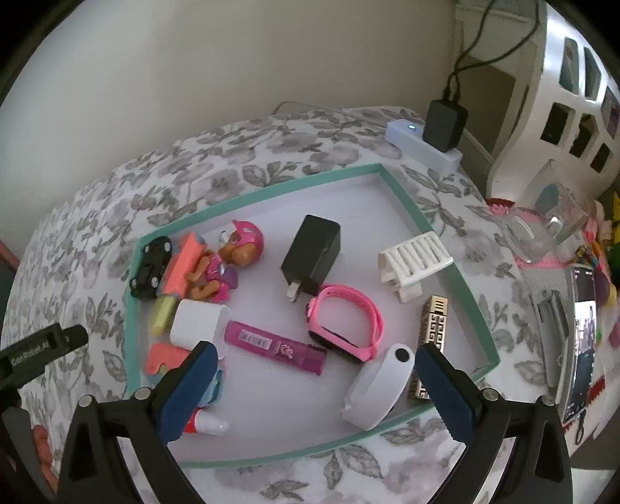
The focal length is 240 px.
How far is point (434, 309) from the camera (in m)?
0.164
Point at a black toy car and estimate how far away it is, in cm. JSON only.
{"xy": [150, 267], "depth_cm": 19.8}
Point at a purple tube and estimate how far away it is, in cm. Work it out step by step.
Position in the image: (276, 347)
Opposite edges: (270, 360), (278, 335)
Span in the image = sqrt((278 - 270)**2 + (360 - 335)**2) = 26 px
Physical span ~ 2.0 cm
Distance from the camera = focal length * physical span / span in the image = 240 * 2.0 / 26 = 18.5 cm
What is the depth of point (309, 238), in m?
0.180
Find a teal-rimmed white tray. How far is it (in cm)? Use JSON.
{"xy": [410, 202], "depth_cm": 21.1}
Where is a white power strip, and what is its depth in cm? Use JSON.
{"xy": [422, 145], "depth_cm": 26.5}
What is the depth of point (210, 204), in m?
0.268
